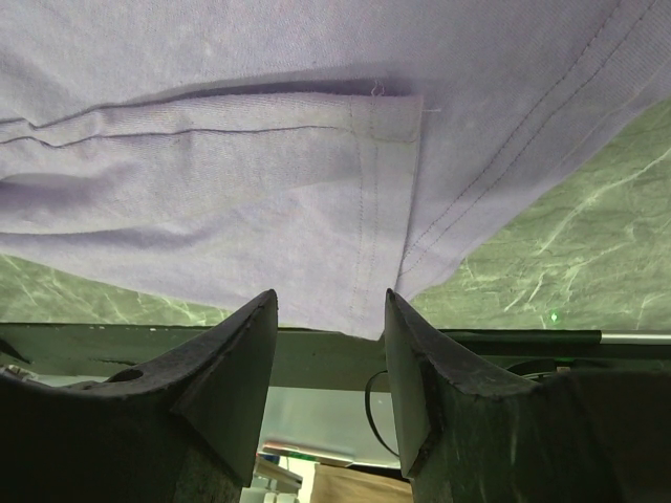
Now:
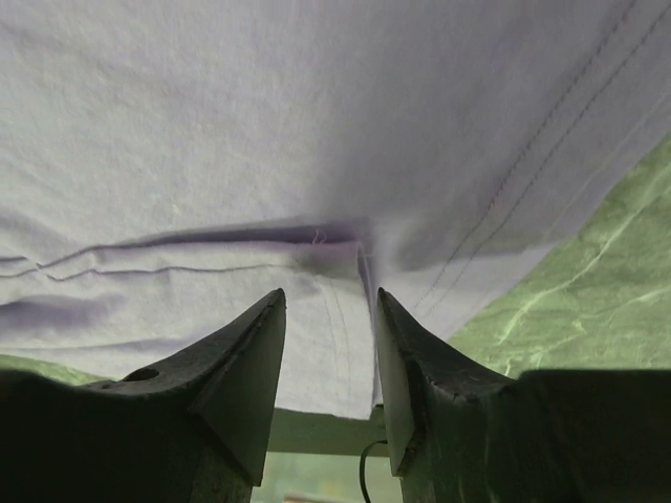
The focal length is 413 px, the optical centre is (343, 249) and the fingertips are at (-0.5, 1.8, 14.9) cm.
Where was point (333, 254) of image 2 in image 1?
[391, 110]
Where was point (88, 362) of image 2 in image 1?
[81, 261]
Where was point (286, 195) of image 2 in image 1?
[346, 31]
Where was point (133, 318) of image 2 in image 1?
[144, 192]
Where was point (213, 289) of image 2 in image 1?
[241, 157]
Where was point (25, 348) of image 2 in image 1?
[11, 235]
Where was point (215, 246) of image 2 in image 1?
[251, 99]
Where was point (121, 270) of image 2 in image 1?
[133, 133]
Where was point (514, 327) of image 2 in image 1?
[561, 232]
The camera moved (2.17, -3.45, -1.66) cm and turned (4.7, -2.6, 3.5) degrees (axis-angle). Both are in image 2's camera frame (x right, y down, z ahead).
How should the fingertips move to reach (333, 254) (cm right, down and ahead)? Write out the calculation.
In image 1: (391, 110)
Lens distortion: small
With the camera's turn undone = (391, 110) rotated by (-4.7, 2.6, -3.5) degrees = (401, 143)
Parallax in y = 143 - 254 = -111 px
Pixels from centre = 143 - 249 = -106 px
Depth = (focal length * move down - pixels from centre * move ahead) / parallax = (413 * (-3.45) - (-106) * (-1.66)) / (-111) = (-1424.85 - 175.96) / (-111) = -1600.81 / (-111) = 14.4 cm
Right of the camera = (x - centre x) * depth / focal length = (333 - 343) * 14.4 / 413 = -0.3 cm
Down from the camera = (y - centre y) * depth / focal length = (254 - 249) * 14.4 / 413 = 0.2 cm
From the fingertips = (right, down, depth) - fingertips = (-0.3, 0.2, 14.4) - (-0.5, 1.8, 14.9) = (0.2, -1.6, -0.5) cm
Between the fingers? maybe
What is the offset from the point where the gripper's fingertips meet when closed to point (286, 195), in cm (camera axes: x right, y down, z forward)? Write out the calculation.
In image 1: (346, 31)
Lens distortion: small
With the camera's turn undone = (346, 31) rotated by (-4.7, 2.6, -3.5) degrees = (352, 72)
Parallax in y = 72 - 195 = -123 px
Pixels from centre = 72 - 249 = -177 px
Depth = (focal length * move down - pixels from centre * move ahead) / parallax = (413 * (-3.45) - (-177) * (-1.66)) / (-123) = (-1424.85 - 293.82) / (-123) = -1718.67 / (-123) = 14.0 cm
Right of the camera = (x - centre x) * depth / focal length = (286 - 343) * 14.0 / 413 = -1.9 cm
Down from the camera = (y - centre y) * depth / focal length = (195 - 249) * 14.0 / 413 = -1.8 cm
From the fingertips = (right, down, depth) - fingertips = (-1.9, -1.8, 14.0) - (-0.5, 1.8, 14.9) = (-1.4, -3.6, -0.9) cm
Between the fingers? no
